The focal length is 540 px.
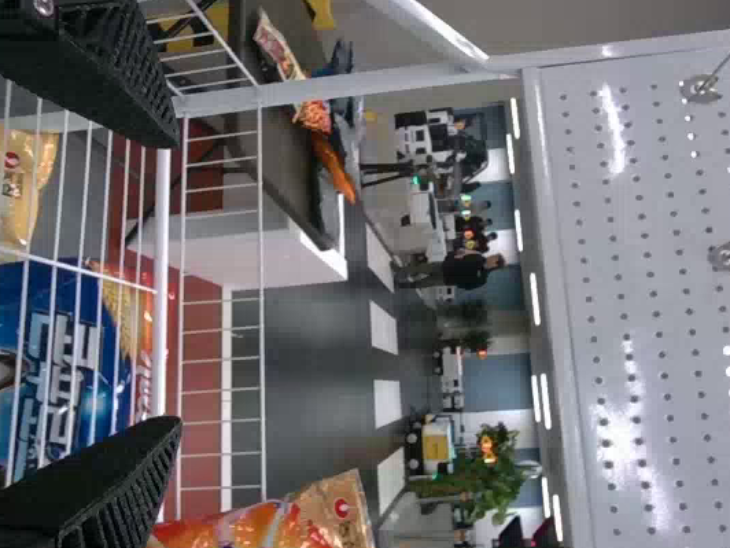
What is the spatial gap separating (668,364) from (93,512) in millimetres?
404

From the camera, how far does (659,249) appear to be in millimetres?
416

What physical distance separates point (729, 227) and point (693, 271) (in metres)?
0.045

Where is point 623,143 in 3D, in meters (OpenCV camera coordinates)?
(0.215, -0.109, 0.438)

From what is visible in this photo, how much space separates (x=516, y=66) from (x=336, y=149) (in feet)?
3.891

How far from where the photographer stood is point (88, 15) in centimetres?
10.8

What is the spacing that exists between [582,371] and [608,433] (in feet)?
0.160

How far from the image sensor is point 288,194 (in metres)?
1.396

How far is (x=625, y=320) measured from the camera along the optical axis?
41.1 cm

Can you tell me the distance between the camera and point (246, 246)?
6.387 feet

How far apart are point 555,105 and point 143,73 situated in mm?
403

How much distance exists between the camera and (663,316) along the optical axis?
0.405 metres

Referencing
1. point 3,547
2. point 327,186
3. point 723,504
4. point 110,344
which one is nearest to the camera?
point 3,547

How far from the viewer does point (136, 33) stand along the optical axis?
124 mm

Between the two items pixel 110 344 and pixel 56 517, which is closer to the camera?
pixel 56 517

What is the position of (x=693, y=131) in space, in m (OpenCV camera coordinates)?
(0.269, -0.118, 0.427)

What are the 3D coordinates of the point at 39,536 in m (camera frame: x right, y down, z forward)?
(-0.060, 0.048, 0.101)

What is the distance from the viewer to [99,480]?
0.407 feet

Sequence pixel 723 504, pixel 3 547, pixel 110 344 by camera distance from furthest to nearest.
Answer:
pixel 110 344 → pixel 723 504 → pixel 3 547

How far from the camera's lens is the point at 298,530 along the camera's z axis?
406 millimetres

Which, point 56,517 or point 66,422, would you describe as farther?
point 66,422

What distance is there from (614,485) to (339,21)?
76.78 inches

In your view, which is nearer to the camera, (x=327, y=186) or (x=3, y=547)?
(x=3, y=547)
